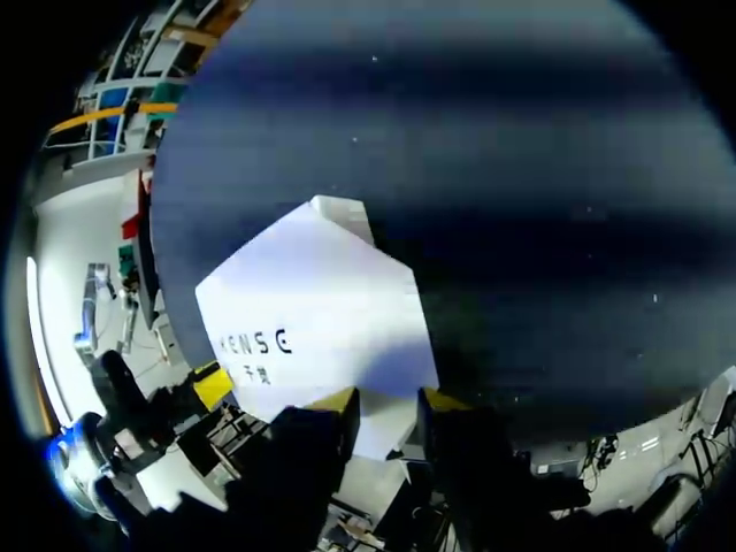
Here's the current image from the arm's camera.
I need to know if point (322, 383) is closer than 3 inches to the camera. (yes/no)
No.
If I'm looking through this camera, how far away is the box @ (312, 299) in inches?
About 4.6 inches.
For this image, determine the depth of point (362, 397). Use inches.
About 4.6 inches.
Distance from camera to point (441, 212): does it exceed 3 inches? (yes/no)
Yes.
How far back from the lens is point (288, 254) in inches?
About 4.6 inches.
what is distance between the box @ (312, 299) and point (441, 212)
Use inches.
About 3.1 inches.
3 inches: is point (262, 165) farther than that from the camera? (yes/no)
Yes.
